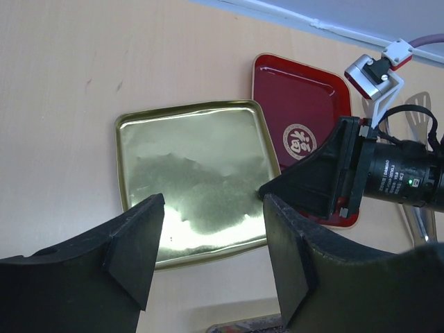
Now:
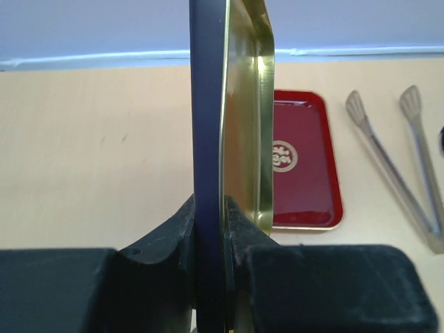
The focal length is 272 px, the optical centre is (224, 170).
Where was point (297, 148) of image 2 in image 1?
[317, 137]
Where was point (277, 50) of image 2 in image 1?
[298, 15]
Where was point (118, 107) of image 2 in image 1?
[110, 39]
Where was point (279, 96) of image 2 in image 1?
[306, 72]
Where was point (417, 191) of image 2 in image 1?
hidden
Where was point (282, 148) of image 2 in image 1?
[302, 134]
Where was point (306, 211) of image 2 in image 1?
hidden
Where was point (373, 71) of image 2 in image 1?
hidden
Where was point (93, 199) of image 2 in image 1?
[75, 166]
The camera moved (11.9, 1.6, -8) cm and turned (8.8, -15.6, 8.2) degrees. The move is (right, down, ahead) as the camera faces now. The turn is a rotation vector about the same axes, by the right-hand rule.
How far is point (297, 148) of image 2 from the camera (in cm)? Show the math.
In image 1: (317, 137)
Lens distortion: small
Corrected for the turn = (317, 137) rotated by (-8.8, 15.6, -8.2) degrees = (405, 157)
Disparity in x = 405 - 297 = 108 px
Pixels from centre = 405 - 224 = 181 px
Depth = (focal length · move right - pixels from centre · move ahead) / disparity = (272 · 11.9 - 181 · (-8)) / 108 = (3236.8 - (-1448)) / 108 = 4684.8 / 108 = 43.4 cm
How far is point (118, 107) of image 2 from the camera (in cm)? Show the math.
In image 1: (110, 39)
Lens distortion: small
Corrected for the turn = (110, 39) rotated by (-8.8, 15.6, -8.2) degrees = (181, 105)
Disparity in x = 181 - 118 = 63 px
Pixels from centre = 181 - 224 = -43 px
Depth = (focal length · move right - pixels from centre · move ahead) / disparity = (272 · 11.9 - (-43) · (-8)) / 63 = (3236.8 - 344) / 63 = 2892.8 / 63 = 45.9 cm
